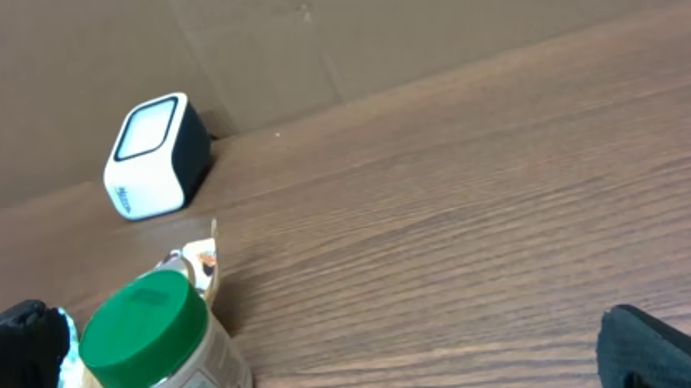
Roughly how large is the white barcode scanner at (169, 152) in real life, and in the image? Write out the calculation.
Actual span ≈ 12.0 cm
Opposite edges: (104, 175), (208, 140)
Apparent span = √((208 − 104)² + (175 − 140)²) = 110 px
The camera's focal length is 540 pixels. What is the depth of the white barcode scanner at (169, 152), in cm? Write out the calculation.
Depth = focal length × actual span / apparent span = 540 × 12.0 / 110 = 58.9 cm
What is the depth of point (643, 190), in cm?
34.2
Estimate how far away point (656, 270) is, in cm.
28.9
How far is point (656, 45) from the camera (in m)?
0.486
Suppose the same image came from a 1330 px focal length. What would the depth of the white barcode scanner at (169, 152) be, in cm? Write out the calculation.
Depth = focal length × actual span / apparent span = 1330 × 12.0 / 110 = 145.1 cm
